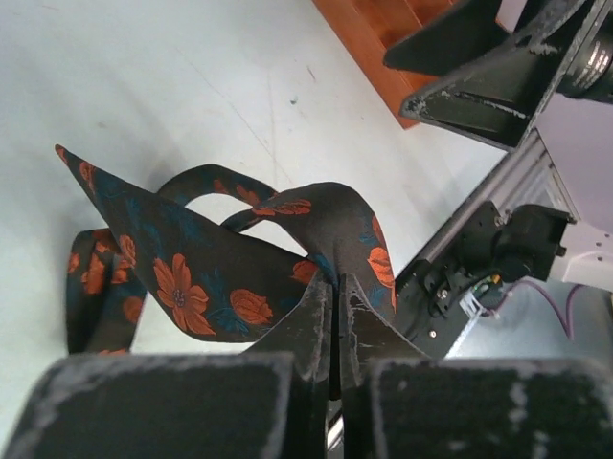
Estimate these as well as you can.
Question: What distance is the point at (x=86, y=212) from the camera at (mm)?
Answer: 373

Question: Which lies at a shorter distance from the camera: the point at (x=189, y=76) or the point at (x=367, y=78)?
Answer: point at (x=189, y=76)

Question: Is the distance from the camera to the point at (x=237, y=133) greater than the distance to the point at (x=547, y=50)? Write 1 for yes and 0 for no.
Answer: 1

Question: In this picture, how far from the camera is the point at (x=568, y=59) (mm)?
Answer: 218

Question: Find the depth of the point at (x=572, y=32). Give it in mm.
Answer: 210

